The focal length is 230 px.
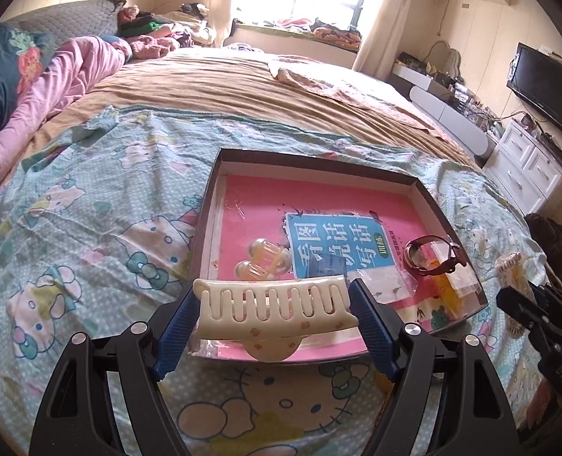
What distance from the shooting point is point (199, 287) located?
9.3cm

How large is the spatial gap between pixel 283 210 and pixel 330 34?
2.825 meters

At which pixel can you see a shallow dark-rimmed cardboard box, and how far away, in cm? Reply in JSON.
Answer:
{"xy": [430, 199], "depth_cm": 29.2}

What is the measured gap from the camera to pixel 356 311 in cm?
10.0

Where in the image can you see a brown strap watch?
[430,254]

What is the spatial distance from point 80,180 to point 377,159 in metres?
0.503

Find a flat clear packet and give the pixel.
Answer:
(381, 282)

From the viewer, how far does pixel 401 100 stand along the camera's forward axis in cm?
104.5

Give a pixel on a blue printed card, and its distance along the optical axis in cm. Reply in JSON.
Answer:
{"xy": [340, 243], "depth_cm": 23.9}

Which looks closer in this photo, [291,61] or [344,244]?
[344,244]

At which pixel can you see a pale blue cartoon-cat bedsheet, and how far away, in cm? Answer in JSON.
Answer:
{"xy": [89, 219], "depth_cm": 19.5}

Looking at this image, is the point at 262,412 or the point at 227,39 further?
the point at 227,39

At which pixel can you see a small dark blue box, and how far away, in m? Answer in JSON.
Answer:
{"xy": [325, 265], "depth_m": 0.186}

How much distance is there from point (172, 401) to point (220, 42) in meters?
2.542

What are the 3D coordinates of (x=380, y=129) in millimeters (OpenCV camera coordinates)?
(269, -265, 535)

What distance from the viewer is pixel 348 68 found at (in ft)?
7.143

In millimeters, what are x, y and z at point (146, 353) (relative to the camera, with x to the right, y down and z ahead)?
(-47, 44, 61)

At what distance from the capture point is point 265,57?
41.37 inches

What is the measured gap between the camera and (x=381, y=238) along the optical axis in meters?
0.257

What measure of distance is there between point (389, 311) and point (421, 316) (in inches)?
6.33

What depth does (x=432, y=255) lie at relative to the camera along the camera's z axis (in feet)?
0.824

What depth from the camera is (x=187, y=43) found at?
129.4cm

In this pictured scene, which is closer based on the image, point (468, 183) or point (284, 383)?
point (284, 383)
